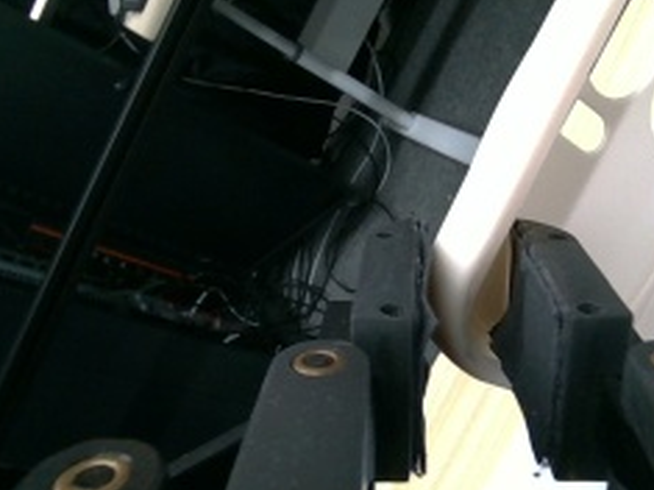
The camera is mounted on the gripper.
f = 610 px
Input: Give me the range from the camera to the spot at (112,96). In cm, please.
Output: Close to 133.6 cm.
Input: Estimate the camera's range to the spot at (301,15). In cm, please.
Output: Roughly 144.1 cm from the viewpoint.
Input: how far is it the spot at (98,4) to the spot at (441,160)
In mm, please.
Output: About 783 mm apart.
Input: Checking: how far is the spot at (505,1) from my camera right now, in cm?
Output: Roughly 144.4 cm from the viewpoint.
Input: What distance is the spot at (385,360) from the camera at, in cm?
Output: It's about 7.9 cm away.
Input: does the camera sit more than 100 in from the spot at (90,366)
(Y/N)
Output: N
